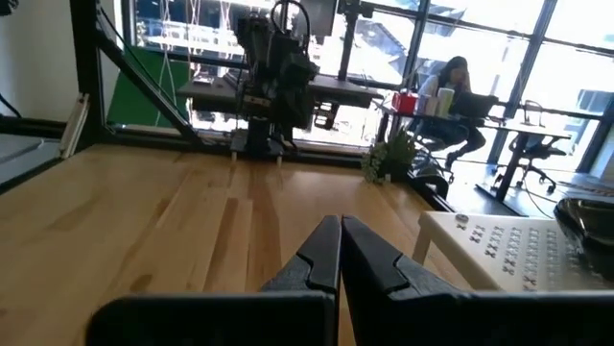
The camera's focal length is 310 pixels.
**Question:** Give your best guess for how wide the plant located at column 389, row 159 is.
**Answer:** About 8.7 cm

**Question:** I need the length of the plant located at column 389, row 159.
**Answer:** About 13.2 cm

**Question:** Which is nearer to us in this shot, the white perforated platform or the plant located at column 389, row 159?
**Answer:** The white perforated platform

